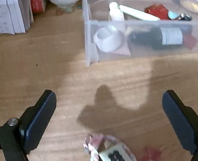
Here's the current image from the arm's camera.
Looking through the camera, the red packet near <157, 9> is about twenty-seven centimetres away.
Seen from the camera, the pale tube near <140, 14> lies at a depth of twenty-six centimetres.
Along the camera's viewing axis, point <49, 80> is twenty centimetres out.
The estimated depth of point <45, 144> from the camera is fifteen centimetres.
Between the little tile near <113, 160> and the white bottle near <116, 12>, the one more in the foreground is the little tile.
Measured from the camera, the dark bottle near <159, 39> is twenty centimetres away.
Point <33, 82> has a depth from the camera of twenty centimetres.
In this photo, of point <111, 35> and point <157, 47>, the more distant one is point <157, 47>.
